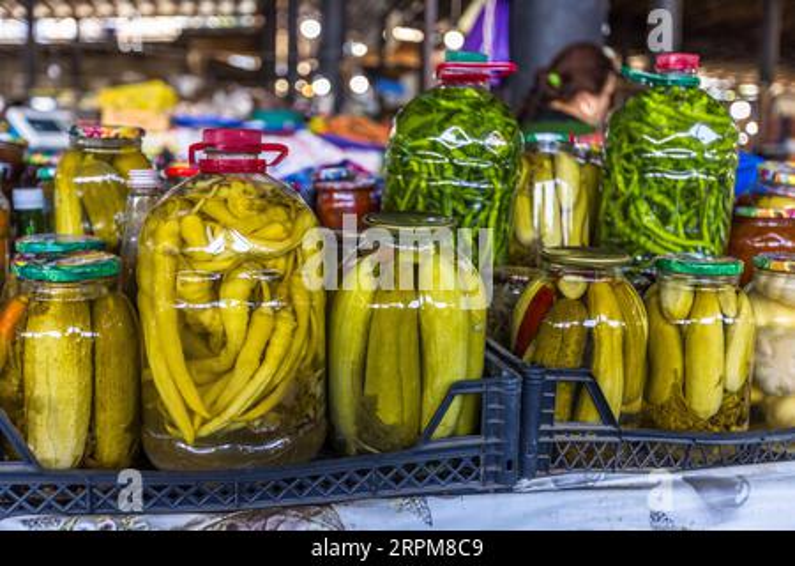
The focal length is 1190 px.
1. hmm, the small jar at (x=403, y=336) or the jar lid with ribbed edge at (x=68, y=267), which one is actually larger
The small jar
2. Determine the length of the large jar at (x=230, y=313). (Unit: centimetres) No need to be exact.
Roughly 29 centimetres
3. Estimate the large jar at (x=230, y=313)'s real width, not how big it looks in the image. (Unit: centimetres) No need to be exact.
Roughly 16 centimetres
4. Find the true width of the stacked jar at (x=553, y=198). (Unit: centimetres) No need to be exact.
Roughly 10 centimetres
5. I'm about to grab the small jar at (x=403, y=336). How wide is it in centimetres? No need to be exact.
Roughly 14 centimetres
